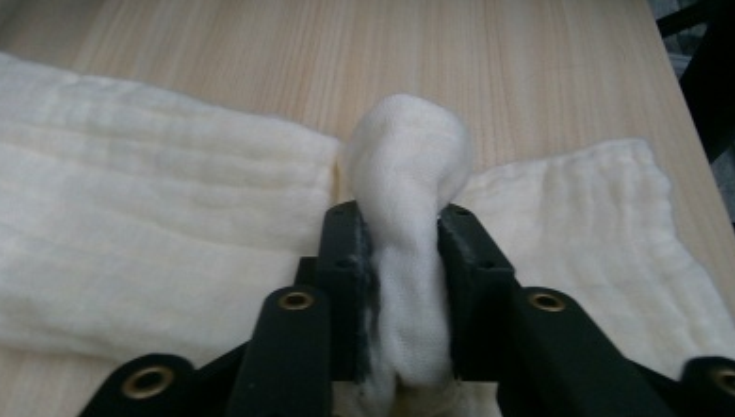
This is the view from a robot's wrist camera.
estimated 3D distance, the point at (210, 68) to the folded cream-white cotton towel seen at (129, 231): 6.4cm
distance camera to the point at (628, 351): 10.9cm
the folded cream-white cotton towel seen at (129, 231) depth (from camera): 11.0cm
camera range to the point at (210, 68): 14.1cm
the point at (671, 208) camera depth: 13.7cm
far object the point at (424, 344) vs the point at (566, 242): the point at (566, 242)
